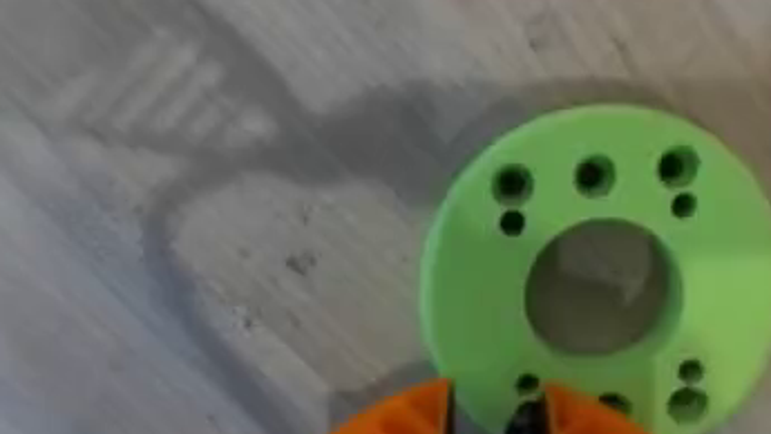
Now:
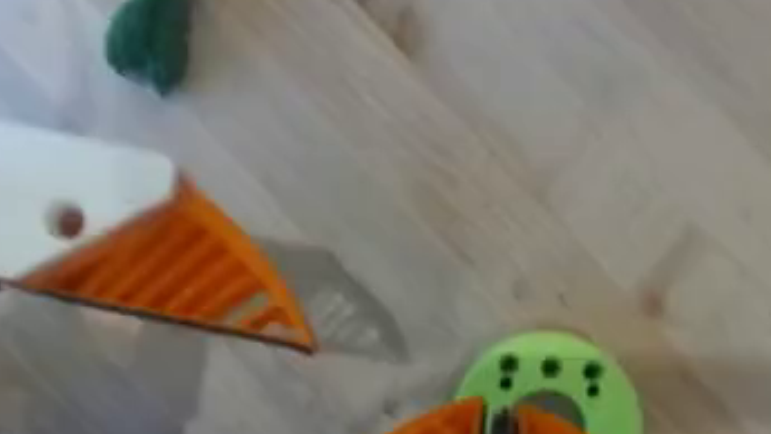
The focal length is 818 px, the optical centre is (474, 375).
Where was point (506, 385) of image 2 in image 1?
[512, 227]
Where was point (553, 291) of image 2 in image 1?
[608, 34]
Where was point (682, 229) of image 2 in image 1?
out of view
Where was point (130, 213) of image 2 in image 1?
out of view
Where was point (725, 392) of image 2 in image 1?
out of view
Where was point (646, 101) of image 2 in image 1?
out of view
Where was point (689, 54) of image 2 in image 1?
out of view
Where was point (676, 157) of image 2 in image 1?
out of view
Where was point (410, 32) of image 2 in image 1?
out of view
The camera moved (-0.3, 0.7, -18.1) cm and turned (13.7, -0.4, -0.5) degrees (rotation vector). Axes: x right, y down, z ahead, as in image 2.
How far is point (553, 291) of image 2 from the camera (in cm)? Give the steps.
Match in image 1: (608, 34)
Lens distortion: small
Corrected for the turn = (608, 34) rotated by (-13.7, 0.4, 0.5) degrees = (607, 247)
Parallax in x = 607 - 553 = 54 px
Pixels from centre = 607 - 474 = 133 px
Depth = (focal length × move right - pixels from centre × move ahead) / parallax = (818 × (-0.3) - 133 × (-18.1)) / 54 = (-245.4 - (-2407.3)) / 54 = 2161.9 / 54 = 40.0 cm
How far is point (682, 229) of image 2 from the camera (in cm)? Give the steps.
Match in image 1: out of view, so can't triangulate
Depth ≈ 39.2 cm
